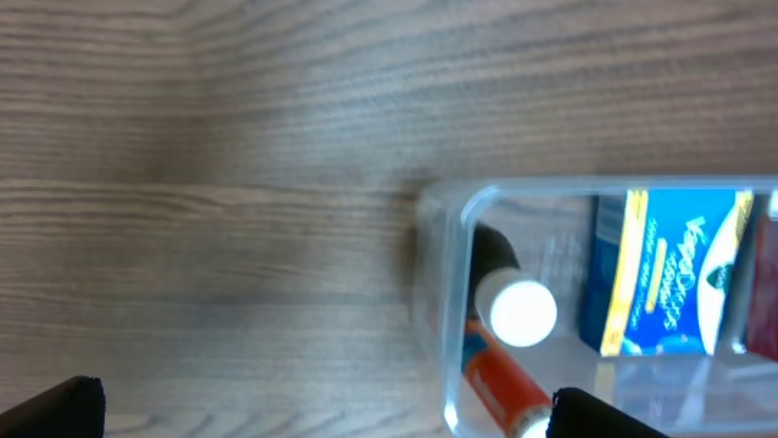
width of the white ribbed cap at x=516, y=302 = 37 millimeters
the container at x=694, y=394 vs the white ribbed cap at x=516, y=302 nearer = The white ribbed cap
straight-line distance the container at x=694, y=394 to the white ribbed cap at x=516, y=302 = 169 millimeters
